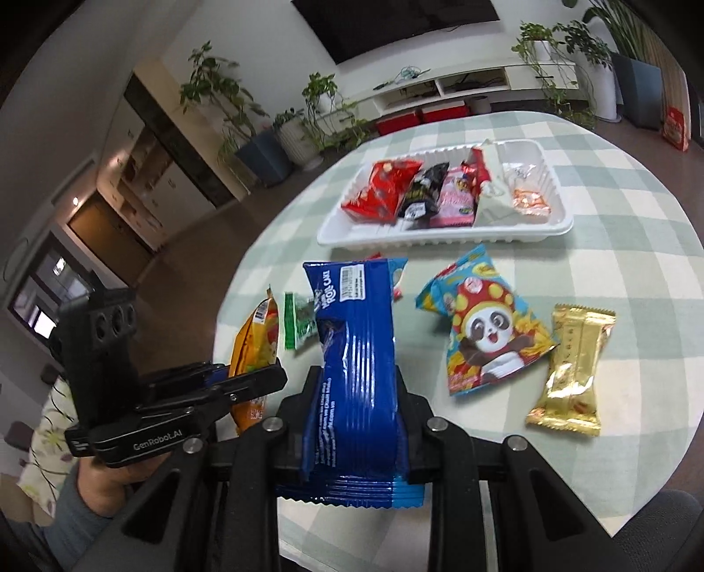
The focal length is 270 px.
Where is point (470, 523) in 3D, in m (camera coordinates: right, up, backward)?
(0.025, -0.047, -0.040)

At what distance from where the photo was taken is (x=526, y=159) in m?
0.26

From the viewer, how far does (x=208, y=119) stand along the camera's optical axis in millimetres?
2173

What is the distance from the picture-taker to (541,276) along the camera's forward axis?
0.18 meters

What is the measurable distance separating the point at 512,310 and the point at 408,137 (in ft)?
1.50

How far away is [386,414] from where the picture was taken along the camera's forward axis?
88 mm

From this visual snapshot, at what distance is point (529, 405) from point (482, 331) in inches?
2.40

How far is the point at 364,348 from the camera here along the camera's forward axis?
102mm

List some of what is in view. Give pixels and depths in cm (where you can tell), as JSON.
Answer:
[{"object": "green-checked tablecloth", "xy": [616, 220]}, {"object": "orange packet", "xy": [258, 339], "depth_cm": 17.5}, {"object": "panda packet", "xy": [489, 339], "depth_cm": 14.8}, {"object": "gold packet", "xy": [572, 365], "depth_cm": 11.9}, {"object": "blue roll cake packet", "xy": [357, 348], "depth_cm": 10.2}]

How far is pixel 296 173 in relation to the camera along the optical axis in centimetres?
233.3

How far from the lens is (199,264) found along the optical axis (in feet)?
7.44

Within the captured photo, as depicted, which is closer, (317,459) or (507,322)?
(317,459)

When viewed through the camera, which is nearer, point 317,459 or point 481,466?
point 481,466

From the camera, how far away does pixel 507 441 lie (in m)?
0.07

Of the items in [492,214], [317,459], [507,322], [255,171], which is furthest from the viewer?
[255,171]

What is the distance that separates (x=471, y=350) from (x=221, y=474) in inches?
5.60

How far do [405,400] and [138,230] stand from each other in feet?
18.09

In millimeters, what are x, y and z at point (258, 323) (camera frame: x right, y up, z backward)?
(-65, -12, -177)
